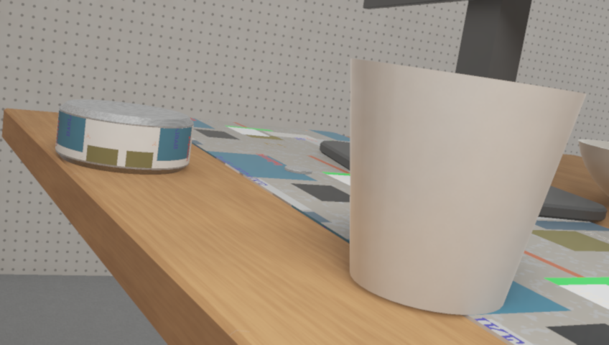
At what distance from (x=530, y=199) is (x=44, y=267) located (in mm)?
2726

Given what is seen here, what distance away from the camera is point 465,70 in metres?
0.56

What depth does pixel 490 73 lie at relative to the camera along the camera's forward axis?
1.719ft

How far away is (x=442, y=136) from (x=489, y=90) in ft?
0.07

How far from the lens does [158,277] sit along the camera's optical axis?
0.26 m

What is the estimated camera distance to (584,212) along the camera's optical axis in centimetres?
47.2

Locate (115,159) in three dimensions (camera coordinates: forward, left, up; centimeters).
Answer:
(40.3, 11.2, 0.8)

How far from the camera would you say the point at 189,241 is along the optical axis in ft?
0.96

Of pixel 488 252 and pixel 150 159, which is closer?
pixel 488 252

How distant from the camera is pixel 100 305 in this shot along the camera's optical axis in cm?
248.9

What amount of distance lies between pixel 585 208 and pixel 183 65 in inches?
94.69

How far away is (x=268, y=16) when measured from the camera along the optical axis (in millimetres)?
2819

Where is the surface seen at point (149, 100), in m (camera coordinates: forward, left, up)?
(2.714, 0.620, 0.289)

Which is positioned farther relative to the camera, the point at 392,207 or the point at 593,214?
the point at 593,214

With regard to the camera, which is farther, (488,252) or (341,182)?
(341,182)

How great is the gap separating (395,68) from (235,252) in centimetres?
10.7

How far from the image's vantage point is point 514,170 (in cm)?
23.1
